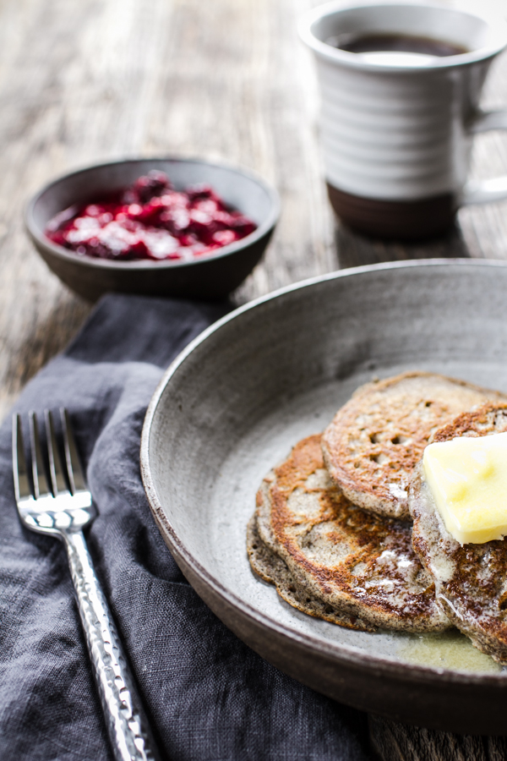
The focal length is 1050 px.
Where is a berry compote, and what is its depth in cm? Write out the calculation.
Location: (149, 223)
Edge pixels: (46, 228), (249, 220)
Size in pixels = sqrt((249 - 46)^2 + (228 - 220)^2) = 203 px
True size: about 10.0 cm
Depth = focal length * true size / size in pixels = 1050 * 10.0 / 203 = 51.7 cm
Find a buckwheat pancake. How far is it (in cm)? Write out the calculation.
Location: (337, 551)
Edge pixels: (261, 485), (433, 631)
Size in pixels = sqrt((433 - 261)^2 + (631 - 485)^2) = 226 px
True size: about 7.9 cm
Depth = focal length * true size / size in pixels = 1050 * 7.9 / 226 = 36.7 cm
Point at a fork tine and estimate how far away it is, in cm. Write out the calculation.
Location: (19, 462)
Edge pixels: (15, 415), (23, 498)
Size in pixels = sqrt((23 - 15)^2 + (498 - 415)^2) = 83 px
True size: about 3.3 cm
Depth = focal length * true size / size in pixels = 1050 * 3.3 / 83 = 41.7 cm
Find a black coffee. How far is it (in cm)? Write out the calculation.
Location: (397, 45)
Edge pixels: (329, 41), (466, 50)
Size in pixels = sqrt((466 - 329)^2 + (50 - 41)^2) = 137 px
True size: about 7.2 cm
Depth = focal length * true size / size in pixels = 1050 * 7.2 / 137 = 55.2 cm
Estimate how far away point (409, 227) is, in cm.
55.8
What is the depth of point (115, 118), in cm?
71.1
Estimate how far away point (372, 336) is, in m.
0.46
